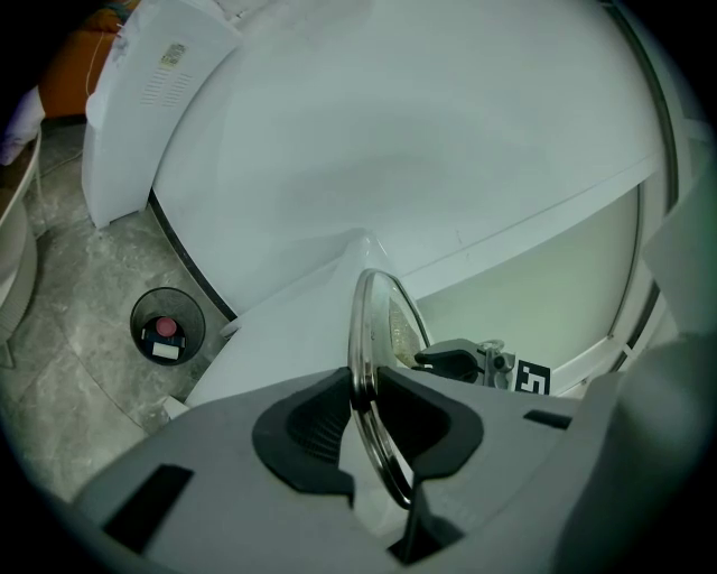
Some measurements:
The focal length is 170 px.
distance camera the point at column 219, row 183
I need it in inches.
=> about 15.9 in
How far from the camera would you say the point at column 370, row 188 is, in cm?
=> about 38.0 cm
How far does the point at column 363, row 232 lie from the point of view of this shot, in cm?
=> about 43.3 cm
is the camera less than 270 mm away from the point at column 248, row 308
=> nope
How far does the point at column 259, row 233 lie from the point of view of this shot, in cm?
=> about 47.2 cm
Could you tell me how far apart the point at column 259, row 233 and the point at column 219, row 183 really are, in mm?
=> about 230 mm
